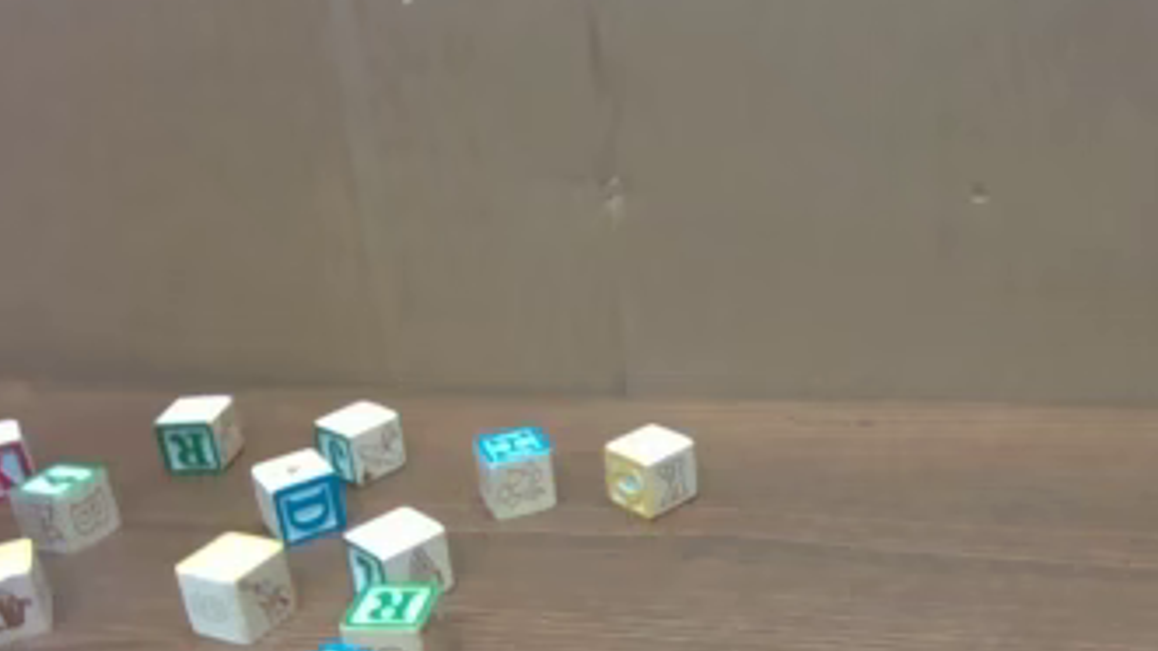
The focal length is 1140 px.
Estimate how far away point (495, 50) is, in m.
0.58
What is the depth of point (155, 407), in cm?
67.1
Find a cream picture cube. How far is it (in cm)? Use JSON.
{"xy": [648, 456], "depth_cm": 51.5}
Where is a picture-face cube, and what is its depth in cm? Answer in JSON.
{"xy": [236, 582], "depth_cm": 43.3}
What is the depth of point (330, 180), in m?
0.63
